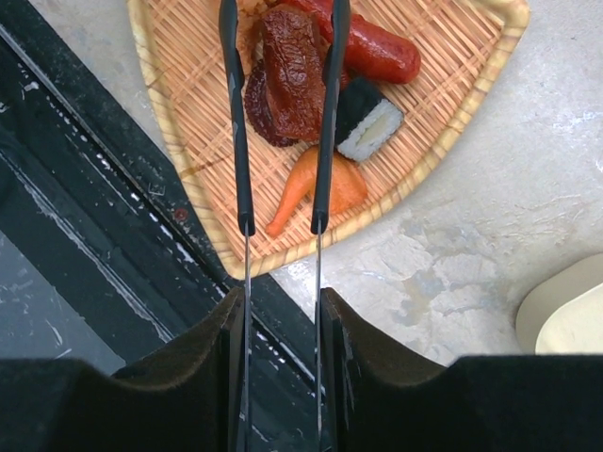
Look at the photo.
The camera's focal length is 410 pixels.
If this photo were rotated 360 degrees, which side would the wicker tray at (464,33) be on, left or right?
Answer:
right
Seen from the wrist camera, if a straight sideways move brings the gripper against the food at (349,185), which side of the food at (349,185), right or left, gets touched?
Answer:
left
